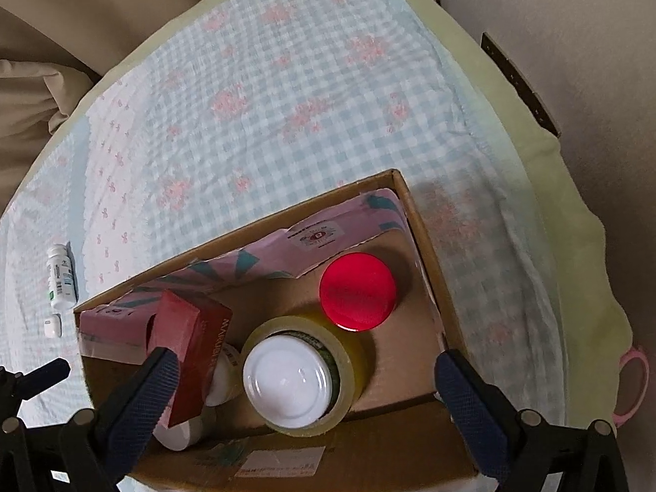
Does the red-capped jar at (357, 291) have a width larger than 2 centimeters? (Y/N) Y
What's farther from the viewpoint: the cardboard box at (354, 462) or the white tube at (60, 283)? white tube
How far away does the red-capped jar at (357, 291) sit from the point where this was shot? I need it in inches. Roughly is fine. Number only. 7
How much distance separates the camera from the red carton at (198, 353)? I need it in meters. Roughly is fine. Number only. 0.20
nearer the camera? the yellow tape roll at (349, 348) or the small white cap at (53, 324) yellow tape roll
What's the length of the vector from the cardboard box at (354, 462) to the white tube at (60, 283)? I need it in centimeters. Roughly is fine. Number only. 47
